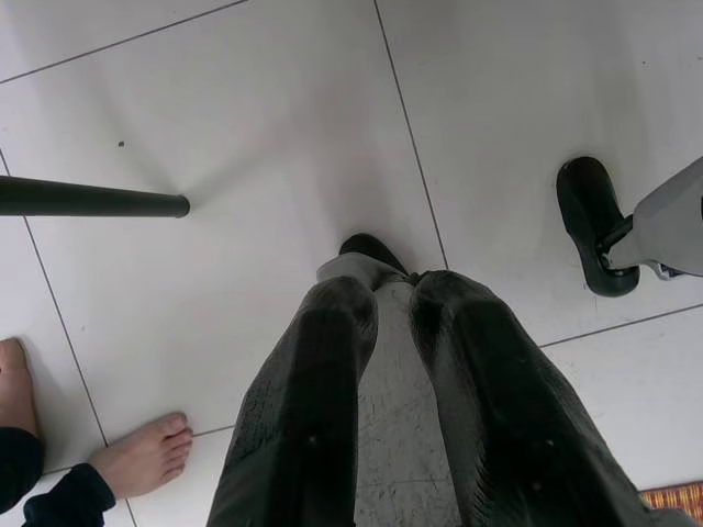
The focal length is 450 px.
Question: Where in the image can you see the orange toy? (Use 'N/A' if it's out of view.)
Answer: N/A

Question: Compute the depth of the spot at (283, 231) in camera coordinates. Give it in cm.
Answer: About 62.3 cm.

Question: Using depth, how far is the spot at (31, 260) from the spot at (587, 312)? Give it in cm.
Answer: About 81.2 cm.

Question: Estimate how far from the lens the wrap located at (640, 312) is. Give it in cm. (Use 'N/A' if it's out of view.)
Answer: N/A

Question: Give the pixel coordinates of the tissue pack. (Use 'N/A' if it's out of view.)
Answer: N/A

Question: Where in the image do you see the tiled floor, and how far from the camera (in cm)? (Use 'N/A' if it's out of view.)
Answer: (275, 110), 59.8 cm

